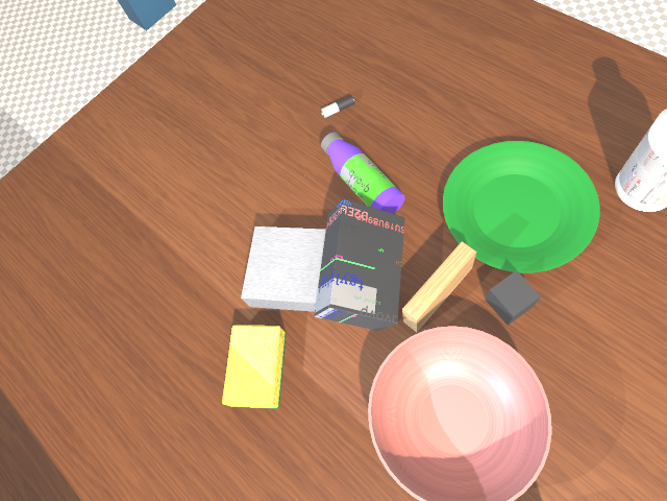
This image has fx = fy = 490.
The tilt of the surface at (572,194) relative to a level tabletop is 26°.
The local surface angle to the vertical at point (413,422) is 80°.
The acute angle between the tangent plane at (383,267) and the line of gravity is 59°.
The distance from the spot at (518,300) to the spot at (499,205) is 14.2 centimetres.
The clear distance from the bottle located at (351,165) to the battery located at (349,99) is 5.2 centimetres.
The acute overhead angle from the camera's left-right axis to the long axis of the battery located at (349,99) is 24°.
